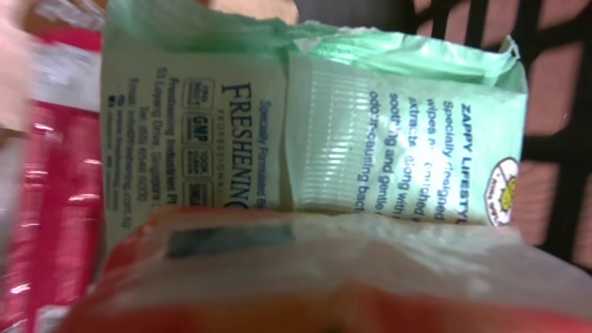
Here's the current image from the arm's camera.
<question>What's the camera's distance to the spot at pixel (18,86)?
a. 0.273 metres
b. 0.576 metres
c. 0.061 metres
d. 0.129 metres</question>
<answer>d.</answer>
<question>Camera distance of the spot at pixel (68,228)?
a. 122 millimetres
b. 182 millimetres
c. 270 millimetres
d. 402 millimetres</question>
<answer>a.</answer>
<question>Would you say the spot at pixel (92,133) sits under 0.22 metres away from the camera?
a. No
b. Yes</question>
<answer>b.</answer>
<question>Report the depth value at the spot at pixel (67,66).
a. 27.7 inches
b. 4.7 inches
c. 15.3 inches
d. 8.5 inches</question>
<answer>b.</answer>
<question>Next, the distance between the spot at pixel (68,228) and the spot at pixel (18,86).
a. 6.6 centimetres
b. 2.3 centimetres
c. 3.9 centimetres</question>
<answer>a.</answer>
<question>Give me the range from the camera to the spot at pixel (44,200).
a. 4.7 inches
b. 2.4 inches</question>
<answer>a.</answer>
